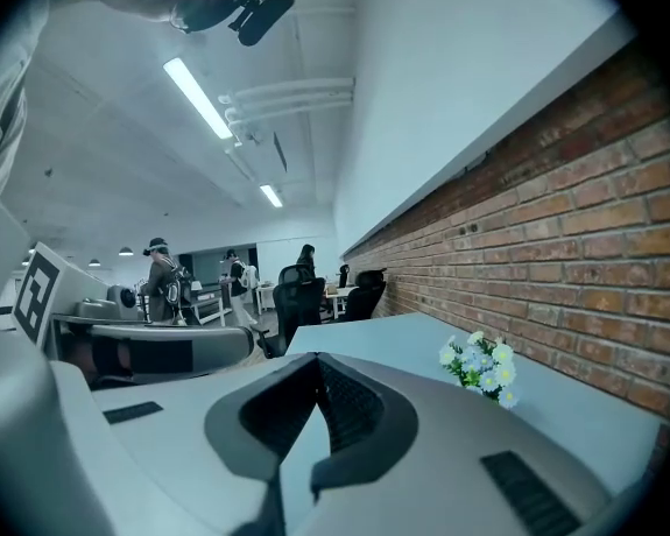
The surface at (x=247, y=134) or the surface at (x=270, y=242): which one is farther away from the camera?
surface at (x=270, y=242)
Find the distance between the surface at (x=173, y=196) and the camera. (Unit: cm) Number only.
325
How far away does the surface at (x=248, y=223) sit from the point where this was shot (cm)? Number only.
447
Is the surface at (x=238, y=154) or the surface at (x=380, y=337) the nearer one?
surface at (x=380, y=337)
Can you tell if the surface at (x=417, y=148) is more than 30 centimeters away from the camera? Write 1 for yes and 0 for no.
1
Please give distance of the surface at (x=247, y=134) from the surface at (x=173, y=196). (Unit: cm) Number only.
345
